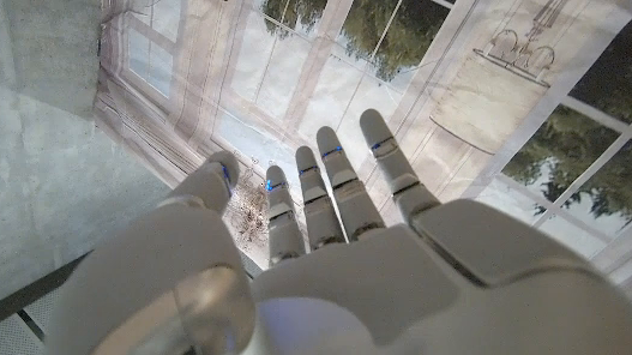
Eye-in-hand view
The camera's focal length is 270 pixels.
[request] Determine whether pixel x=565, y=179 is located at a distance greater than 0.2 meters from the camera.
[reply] Yes.
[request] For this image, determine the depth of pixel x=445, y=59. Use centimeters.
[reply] 44.7 centimeters.
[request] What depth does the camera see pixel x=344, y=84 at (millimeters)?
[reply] 514 millimeters.
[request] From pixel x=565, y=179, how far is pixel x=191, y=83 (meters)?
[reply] 0.758 meters.
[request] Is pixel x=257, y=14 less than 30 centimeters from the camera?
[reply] No.
